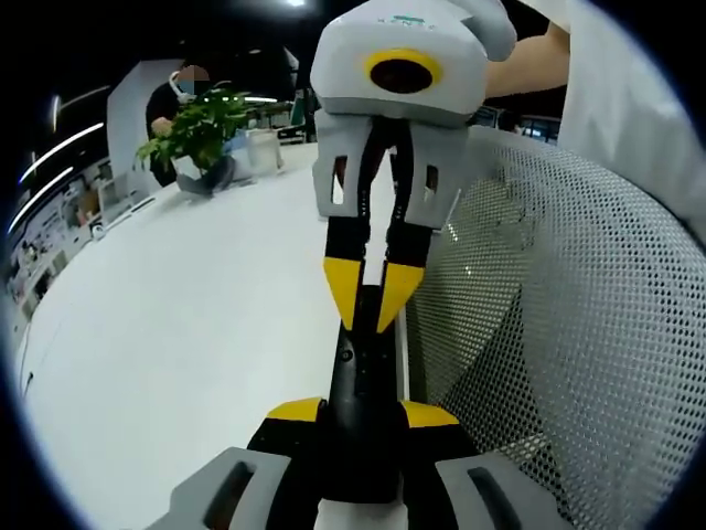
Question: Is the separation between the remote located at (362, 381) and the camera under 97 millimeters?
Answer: nope

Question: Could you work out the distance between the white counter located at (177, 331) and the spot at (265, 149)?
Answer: 539 millimeters

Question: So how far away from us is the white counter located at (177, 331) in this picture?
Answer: 154 millimeters

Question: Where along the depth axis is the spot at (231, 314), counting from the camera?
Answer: 175 millimeters

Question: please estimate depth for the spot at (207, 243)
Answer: 271 millimeters

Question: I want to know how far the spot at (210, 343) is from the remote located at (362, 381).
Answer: 123 millimeters

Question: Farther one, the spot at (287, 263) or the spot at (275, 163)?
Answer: the spot at (275, 163)

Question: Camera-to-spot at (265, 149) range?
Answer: 503 millimeters

